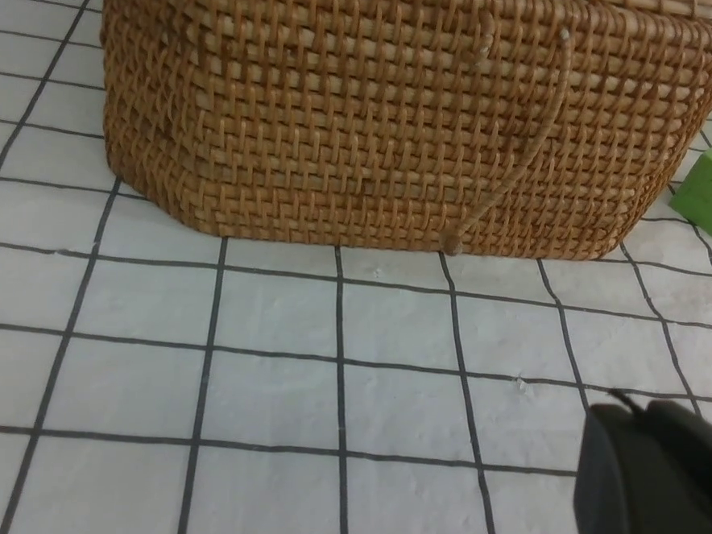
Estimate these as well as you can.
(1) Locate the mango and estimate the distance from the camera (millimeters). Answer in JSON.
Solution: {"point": null, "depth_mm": null}
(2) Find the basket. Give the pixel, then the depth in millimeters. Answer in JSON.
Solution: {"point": [397, 118], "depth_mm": 280}
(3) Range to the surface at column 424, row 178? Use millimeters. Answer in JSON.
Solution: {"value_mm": 300}
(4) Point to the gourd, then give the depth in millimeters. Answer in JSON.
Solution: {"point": null, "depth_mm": null}
